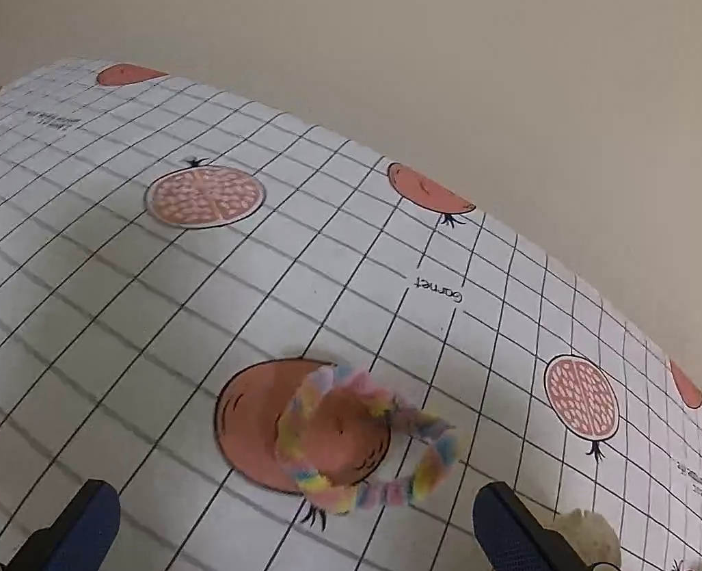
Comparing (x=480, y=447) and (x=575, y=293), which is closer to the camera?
(x=480, y=447)

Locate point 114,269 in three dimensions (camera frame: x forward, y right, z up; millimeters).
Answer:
(179, -112, 11)

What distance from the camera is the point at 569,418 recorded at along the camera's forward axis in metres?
0.210

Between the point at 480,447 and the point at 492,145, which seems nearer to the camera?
the point at 480,447

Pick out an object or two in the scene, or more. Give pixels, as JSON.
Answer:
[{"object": "pastel hair tie", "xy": [365, 439]}]

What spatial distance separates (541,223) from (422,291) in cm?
14.9

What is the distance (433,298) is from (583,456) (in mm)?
125

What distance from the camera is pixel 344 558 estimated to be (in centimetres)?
12.8

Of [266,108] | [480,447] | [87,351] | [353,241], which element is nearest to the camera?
[87,351]

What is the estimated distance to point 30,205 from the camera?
0.191 metres

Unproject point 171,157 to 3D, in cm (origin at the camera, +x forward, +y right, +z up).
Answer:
(25.0, -11.3, 8.8)

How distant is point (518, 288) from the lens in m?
0.268

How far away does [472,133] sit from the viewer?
312mm

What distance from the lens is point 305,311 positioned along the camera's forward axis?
19.7cm

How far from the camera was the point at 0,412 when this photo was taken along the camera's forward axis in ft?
0.384

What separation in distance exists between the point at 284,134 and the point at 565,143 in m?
0.221

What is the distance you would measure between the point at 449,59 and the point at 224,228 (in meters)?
0.230

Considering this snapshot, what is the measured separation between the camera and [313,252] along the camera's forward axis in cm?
22.6
